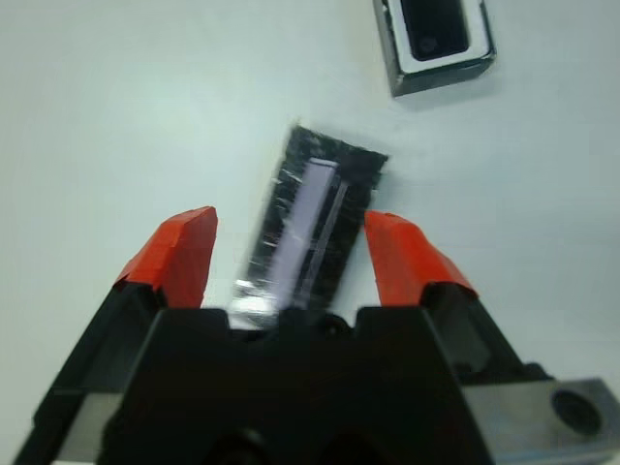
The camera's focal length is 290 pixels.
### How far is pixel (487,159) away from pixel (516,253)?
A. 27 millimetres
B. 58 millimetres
B

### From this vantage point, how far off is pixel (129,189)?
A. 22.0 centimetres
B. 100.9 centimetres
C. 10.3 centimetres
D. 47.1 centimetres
A

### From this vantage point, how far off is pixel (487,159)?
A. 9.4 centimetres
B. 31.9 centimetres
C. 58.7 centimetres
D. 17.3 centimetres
D

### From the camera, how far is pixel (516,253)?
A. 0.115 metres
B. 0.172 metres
B

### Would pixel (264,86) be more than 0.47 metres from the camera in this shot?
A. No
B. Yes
A

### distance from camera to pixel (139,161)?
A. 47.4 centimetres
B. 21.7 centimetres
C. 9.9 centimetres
B

